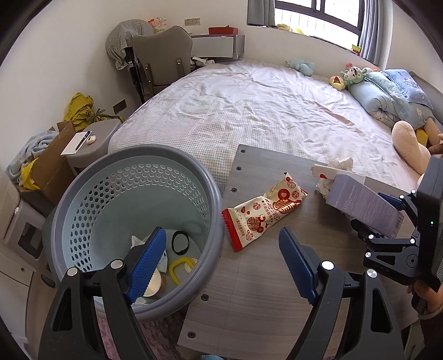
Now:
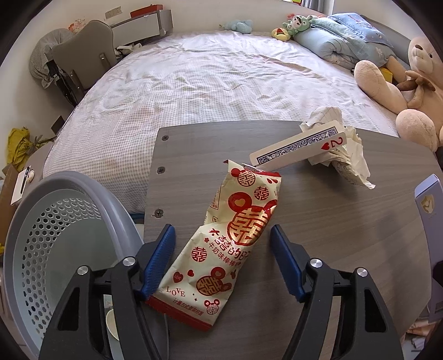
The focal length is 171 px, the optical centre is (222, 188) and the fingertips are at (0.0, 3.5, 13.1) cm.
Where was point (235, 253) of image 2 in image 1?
[273, 212]
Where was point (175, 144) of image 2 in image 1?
[248, 156]
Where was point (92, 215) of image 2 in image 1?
[168, 184]
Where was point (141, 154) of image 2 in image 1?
[210, 157]
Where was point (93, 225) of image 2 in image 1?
[158, 191]
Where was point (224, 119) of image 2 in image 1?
[277, 150]
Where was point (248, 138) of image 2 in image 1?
[292, 166]
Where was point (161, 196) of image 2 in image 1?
[236, 182]
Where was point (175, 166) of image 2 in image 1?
[247, 169]
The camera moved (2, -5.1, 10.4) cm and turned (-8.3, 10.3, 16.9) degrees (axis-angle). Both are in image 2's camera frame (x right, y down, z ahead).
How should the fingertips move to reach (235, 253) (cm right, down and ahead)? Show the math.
In image 1: (273, 212)
Lens distortion: small
Without the rotation = (273, 212) rotated by (8.3, -10.3, -16.9) degrees = (242, 176)
Shift in y = 176 − 253 = -77 px
Pixels from centre = 176 − 188 = -12 px
Depth = (focal length × move down − pixels from centre × move ahead) / shift = (171 × (-5.1) − (-12) × 10.4) / (-77) = (-872.1 − (-124.8)) / (-77) = -747.3 / (-77) = 9.7 cm
Right of the camera ≈ 0.8 cm
Down from the camera ≈ 3.9 cm
From the fingertips = (right, down, depth) − fingertips = (0.8, 3.9, 9.7) − (0.0, 3.5, 13.1) = (0.8, 0.4, -3.4) cm
Would the fingertips close on that exact spot? maybe
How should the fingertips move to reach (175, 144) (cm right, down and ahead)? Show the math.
In image 1: (248, 156)
Lens distortion: too large to triangulate
Depth by eye ≈ 16.6 cm
Right of the camera ≈ -4.8 cm
Down from the camera ≈ -4.5 cm
From the fingertips = (right, down, depth) − fingertips = (-4.8, -4.5, 16.6) − (0.0, 3.5, 13.1) = (-4.8, -8.0, 3.5) cm
Would the fingertips close on that exact spot? no
